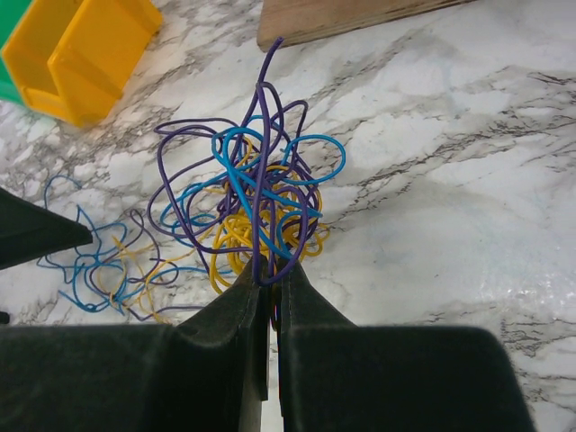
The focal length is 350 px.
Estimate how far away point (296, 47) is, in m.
0.316
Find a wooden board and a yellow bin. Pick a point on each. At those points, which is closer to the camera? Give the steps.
Wooden board: pixel (301, 22), depth ~ 30.6 cm
Yellow bin: pixel (73, 51), depth ~ 35.0 cm
Comparison: 30.6 < 35.0
Closer: wooden board
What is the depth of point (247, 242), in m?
0.143
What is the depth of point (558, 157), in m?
0.199
